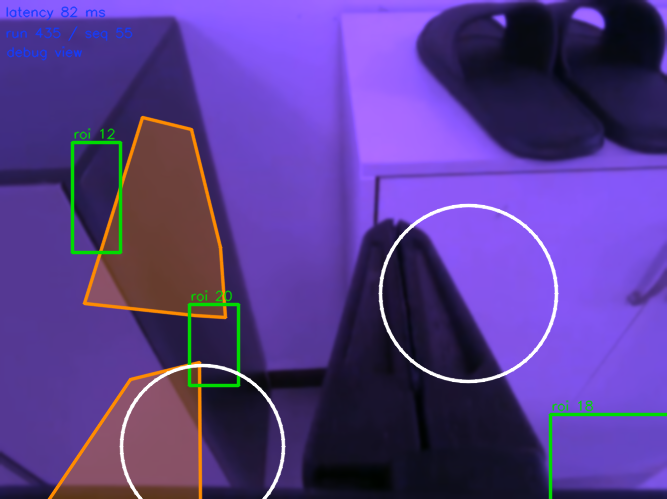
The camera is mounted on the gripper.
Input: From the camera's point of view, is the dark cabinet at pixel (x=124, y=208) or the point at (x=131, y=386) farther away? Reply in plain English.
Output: The more distant is the point at (x=131, y=386).
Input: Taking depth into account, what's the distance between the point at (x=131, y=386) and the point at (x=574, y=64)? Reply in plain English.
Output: They're about 42 cm apart.
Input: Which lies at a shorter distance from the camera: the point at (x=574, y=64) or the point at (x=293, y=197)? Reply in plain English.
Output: It's the point at (x=574, y=64).
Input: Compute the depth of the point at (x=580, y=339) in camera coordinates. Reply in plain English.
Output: About 37 cm from the camera.
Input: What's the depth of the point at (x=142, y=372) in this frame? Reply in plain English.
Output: That's 38 cm.
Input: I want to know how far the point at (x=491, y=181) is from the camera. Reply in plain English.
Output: Looks like 25 cm.
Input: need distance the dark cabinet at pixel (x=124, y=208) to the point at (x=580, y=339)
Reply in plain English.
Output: 36 cm
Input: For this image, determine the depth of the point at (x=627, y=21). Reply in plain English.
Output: Close to 29 cm.
